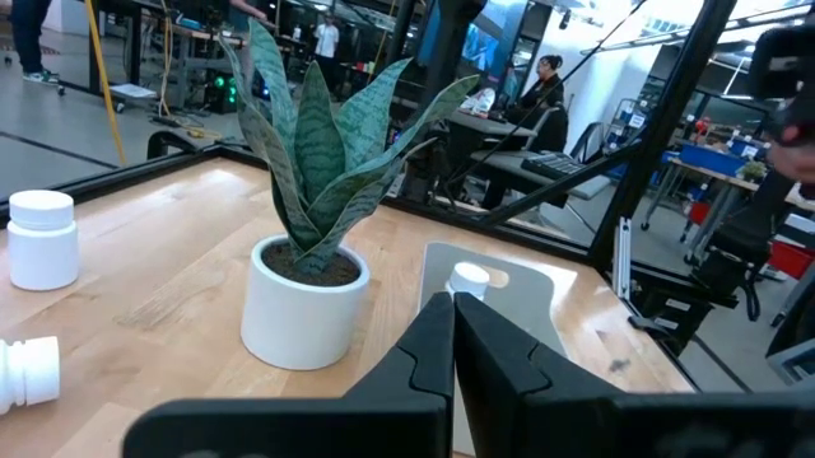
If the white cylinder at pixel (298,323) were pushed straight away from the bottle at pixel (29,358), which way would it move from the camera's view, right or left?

right

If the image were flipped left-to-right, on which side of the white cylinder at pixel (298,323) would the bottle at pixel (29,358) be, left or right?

right

